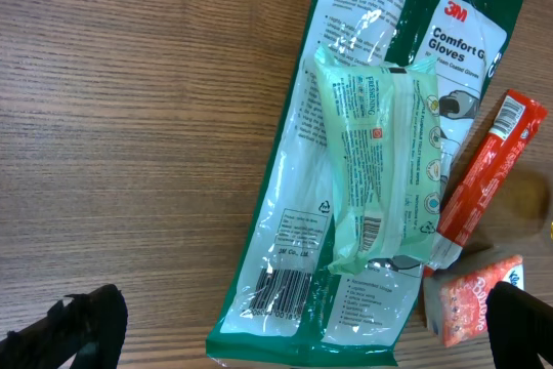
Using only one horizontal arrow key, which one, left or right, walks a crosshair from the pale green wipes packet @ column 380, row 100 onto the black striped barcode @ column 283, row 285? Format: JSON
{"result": "left"}
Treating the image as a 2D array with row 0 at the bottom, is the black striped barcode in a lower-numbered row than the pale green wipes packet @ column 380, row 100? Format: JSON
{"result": "yes"}
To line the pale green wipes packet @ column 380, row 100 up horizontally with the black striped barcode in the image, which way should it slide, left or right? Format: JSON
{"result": "left"}
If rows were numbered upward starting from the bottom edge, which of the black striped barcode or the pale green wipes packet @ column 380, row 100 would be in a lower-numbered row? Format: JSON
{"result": "the black striped barcode"}
